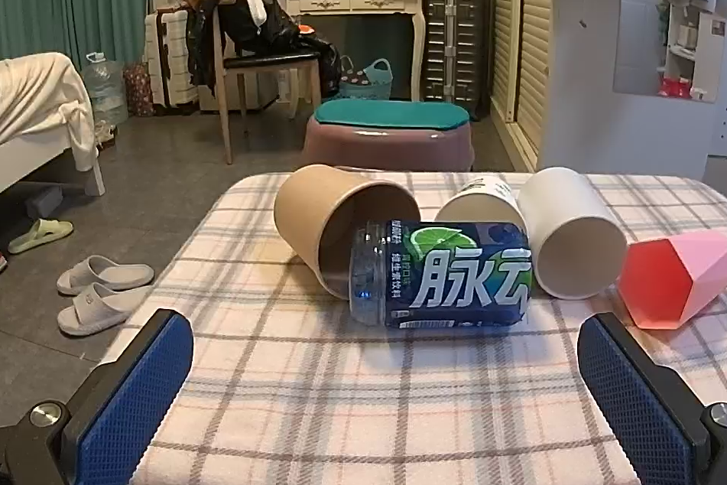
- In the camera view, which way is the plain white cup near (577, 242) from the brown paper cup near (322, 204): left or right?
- Right
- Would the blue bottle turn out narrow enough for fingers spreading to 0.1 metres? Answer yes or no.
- Yes
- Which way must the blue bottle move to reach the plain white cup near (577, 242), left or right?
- Right
